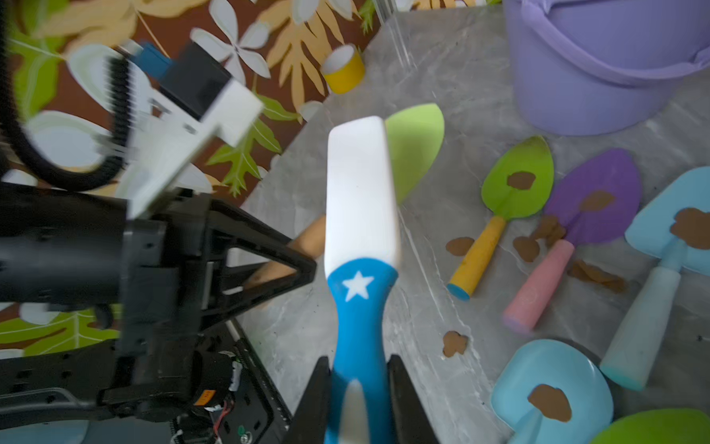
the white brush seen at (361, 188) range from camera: 5.0 inches.
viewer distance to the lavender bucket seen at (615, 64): 9.0 inches.
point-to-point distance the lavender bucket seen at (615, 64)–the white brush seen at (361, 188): 10.6 inches.
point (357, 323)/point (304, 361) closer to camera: Point (357, 323).
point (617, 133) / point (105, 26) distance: 27.0 inches.
